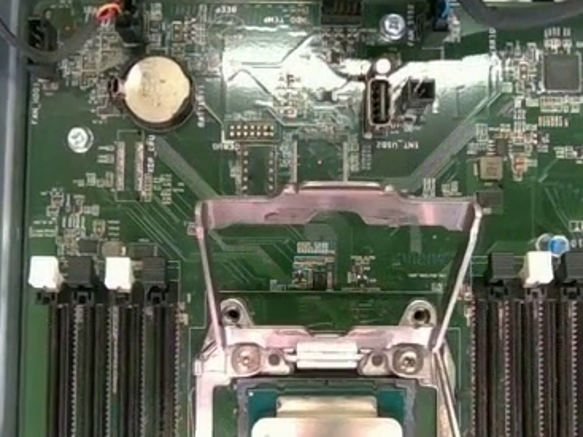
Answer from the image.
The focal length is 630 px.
Question: How far does the point at (x=275, y=402) lie from the point of view of this shot? Reply in plain English.
Answer: Around 7.0 inches.

Question: How far does the point at (x=351, y=332) lie from the point of view of this shot? Reply in plain English.
Answer: Around 7.2 inches.

Question: How far does the point at (x=313, y=223) lie from the point of view of this shot? Reply in plain English.
Answer: Around 7.3 inches.

Question: How far does the point at (x=399, y=312) lie from the point of view of this shot? Reply in plain English.
Answer: Around 7.3 inches.

Question: How far does the point at (x=100, y=50) lie from the point of view of this shot? Reply in plain English.
Answer: Around 7.6 inches.

